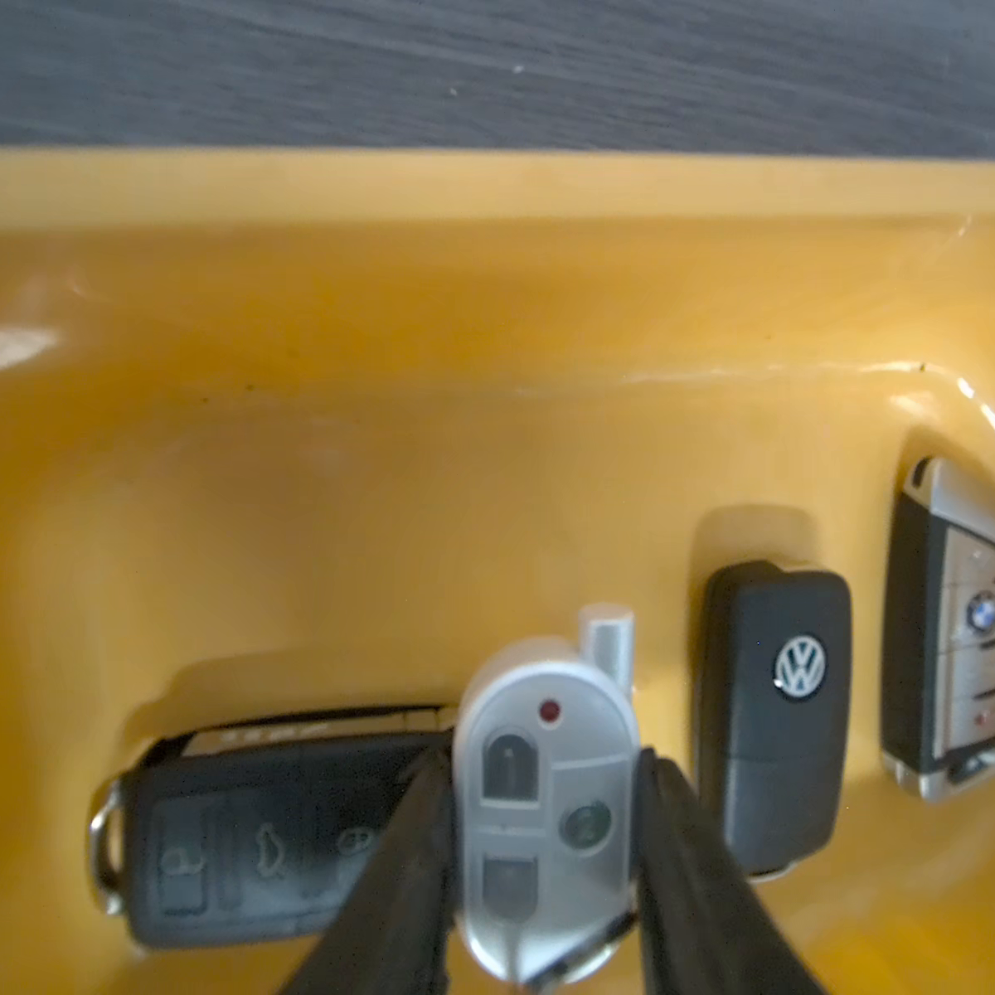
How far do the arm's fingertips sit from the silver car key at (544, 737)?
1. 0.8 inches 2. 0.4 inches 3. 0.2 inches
1. 0.8 inches
